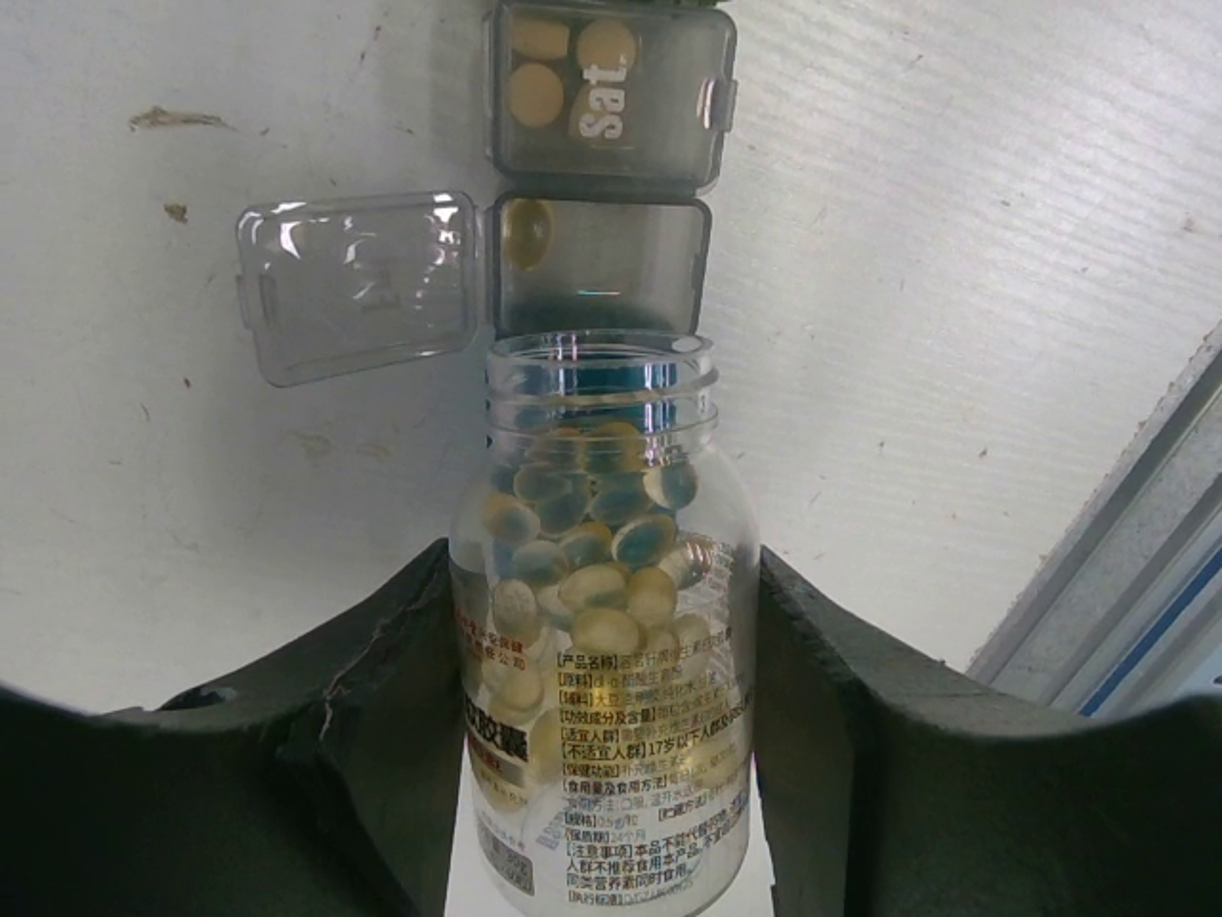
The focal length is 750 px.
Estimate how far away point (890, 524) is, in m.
0.20
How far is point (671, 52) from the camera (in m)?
0.12
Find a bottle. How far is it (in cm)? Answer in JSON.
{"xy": [604, 539], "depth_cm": 10.2}
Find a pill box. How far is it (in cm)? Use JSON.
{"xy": [608, 94], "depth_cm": 11.9}
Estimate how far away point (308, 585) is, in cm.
18.8
